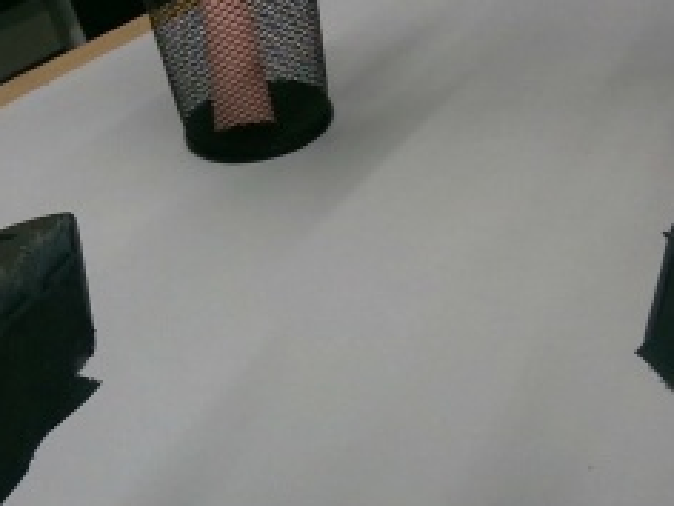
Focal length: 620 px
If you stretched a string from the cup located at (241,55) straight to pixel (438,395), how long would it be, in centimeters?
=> Just about 18.4 cm.
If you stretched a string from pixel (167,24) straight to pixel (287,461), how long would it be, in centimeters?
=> Just about 20.8 cm.
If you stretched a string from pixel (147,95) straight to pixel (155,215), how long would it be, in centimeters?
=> Just about 14.6 cm.
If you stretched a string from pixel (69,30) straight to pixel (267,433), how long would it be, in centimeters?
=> Just about 186.0 cm.
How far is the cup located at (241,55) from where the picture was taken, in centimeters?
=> About 29.0 cm from the camera.
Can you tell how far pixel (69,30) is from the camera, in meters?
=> It's 1.753 m away.
